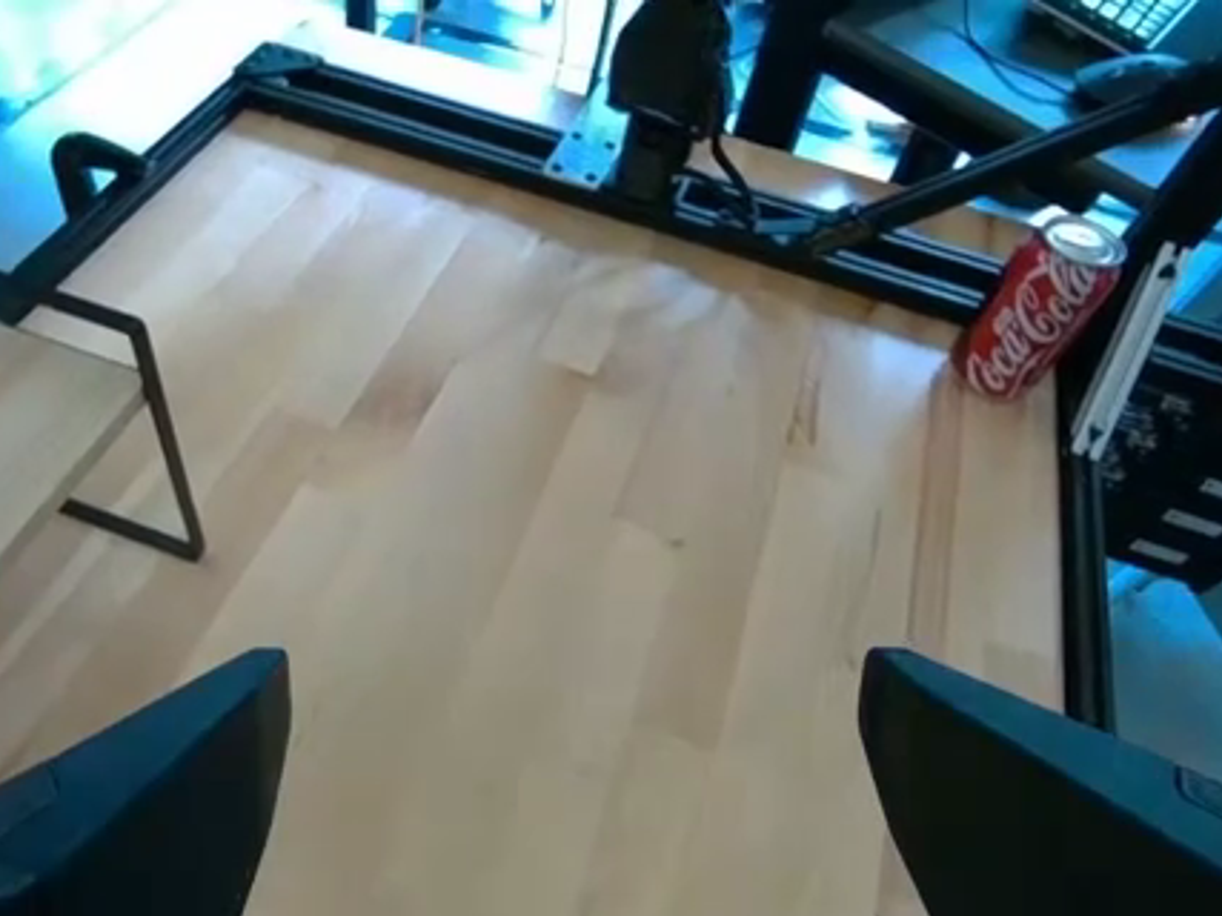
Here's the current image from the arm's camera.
the red can at <1060, 273> measured width = 6.4 centimeters
the red can at <1060, 273> distance to camera = 60.4 centimeters
